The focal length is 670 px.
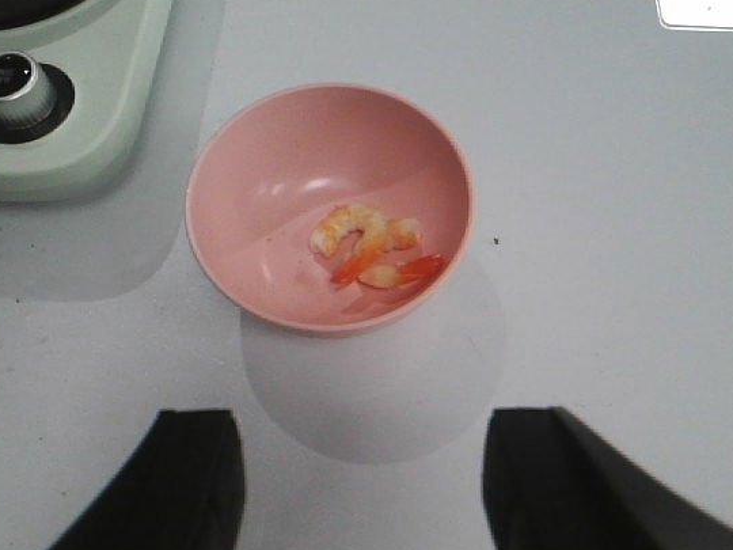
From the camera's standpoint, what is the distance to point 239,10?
1.452 ft

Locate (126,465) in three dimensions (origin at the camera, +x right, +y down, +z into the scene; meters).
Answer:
(-0.034, 0.027, 0.095)

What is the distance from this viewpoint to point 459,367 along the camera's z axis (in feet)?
1.109

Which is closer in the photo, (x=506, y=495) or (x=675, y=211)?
(x=506, y=495)

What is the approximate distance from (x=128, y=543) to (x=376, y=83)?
37.2 centimetres

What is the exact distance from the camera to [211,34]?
1.420ft

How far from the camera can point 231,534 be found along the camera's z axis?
0.105 m

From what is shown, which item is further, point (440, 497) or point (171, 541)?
point (440, 497)

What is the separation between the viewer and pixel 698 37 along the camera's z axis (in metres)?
0.433

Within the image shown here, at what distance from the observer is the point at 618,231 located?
0.372m

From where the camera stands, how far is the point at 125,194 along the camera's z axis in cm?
38.0

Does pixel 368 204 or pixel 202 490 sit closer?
pixel 202 490

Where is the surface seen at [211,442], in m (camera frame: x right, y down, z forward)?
(-0.023, 0.025, 0.100)

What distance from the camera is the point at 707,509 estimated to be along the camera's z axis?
309 millimetres

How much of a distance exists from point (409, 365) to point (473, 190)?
9.3 cm

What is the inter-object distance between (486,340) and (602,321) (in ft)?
0.199

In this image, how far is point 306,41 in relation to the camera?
43.2cm

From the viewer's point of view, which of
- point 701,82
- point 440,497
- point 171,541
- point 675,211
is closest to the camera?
point 171,541

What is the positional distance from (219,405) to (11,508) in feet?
0.339

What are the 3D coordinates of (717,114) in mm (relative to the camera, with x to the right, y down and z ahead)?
(208, -95, 407)

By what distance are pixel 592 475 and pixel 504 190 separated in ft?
0.999

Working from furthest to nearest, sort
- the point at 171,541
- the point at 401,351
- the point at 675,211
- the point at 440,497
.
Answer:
the point at 675,211 > the point at 401,351 > the point at 440,497 > the point at 171,541

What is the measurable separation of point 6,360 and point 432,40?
313 mm
